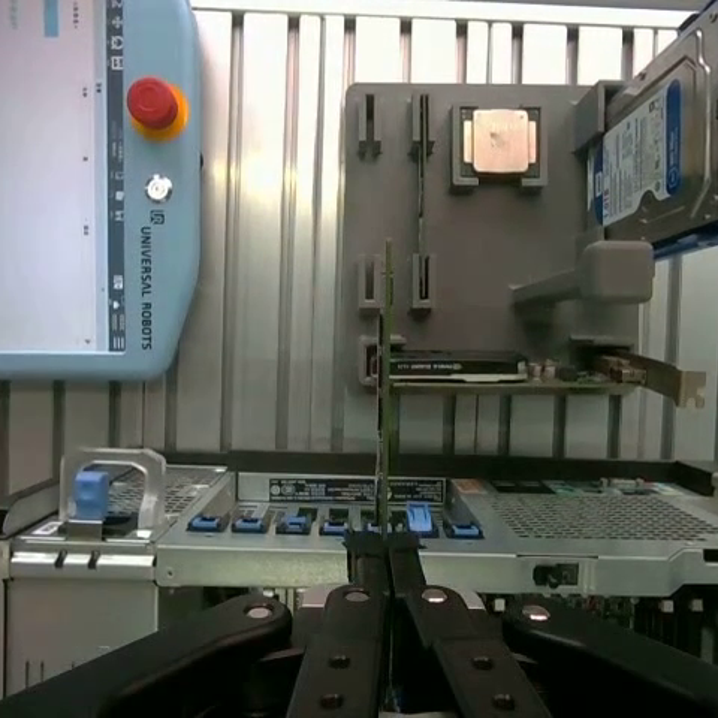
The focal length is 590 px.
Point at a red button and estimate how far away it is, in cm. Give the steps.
Location: (151, 103)
Opposite edges: (153, 78), (153, 129)
Size in the image = 129 - 78 = 51 px
Real size: about 3.0 cm
Depth = focal length * real size / size in the image = 590 * 3.0 / 51 = 34.7 cm
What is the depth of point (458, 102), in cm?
39.9
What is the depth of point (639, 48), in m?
0.419
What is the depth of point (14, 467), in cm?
42.0
